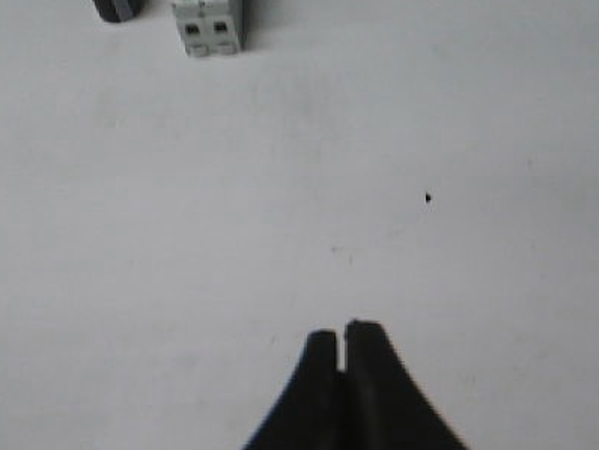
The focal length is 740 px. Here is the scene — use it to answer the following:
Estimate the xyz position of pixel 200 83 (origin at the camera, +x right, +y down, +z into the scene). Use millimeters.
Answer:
(-61, -88, 461)

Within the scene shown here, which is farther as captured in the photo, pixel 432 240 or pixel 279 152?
pixel 279 152

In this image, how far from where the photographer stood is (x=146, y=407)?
35.1cm

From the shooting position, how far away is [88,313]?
38.2 cm

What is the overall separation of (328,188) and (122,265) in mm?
116

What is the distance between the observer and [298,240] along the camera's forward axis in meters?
0.390

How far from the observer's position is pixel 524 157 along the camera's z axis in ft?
1.315

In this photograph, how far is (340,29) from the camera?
0.474 m

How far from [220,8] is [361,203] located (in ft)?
0.488

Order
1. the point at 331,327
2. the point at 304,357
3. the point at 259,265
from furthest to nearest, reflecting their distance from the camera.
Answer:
the point at 259,265, the point at 331,327, the point at 304,357

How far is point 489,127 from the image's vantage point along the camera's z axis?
416 millimetres

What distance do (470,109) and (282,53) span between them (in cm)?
12.6

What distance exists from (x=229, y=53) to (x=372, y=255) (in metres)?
0.174

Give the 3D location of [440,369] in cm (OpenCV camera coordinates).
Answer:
(6.5, 6.6, 34.2)

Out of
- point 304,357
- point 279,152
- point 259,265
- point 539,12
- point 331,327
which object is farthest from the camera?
point 539,12

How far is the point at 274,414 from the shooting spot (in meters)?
0.088

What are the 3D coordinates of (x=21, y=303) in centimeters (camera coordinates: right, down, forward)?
(-14.1, 3.9, 39.1)

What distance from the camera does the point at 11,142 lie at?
453mm

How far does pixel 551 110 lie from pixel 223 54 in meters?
0.205

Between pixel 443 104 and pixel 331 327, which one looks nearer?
pixel 331 327

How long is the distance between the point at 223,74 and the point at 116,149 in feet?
0.265

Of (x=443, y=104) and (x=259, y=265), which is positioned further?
(x=443, y=104)

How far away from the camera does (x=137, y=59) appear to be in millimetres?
479
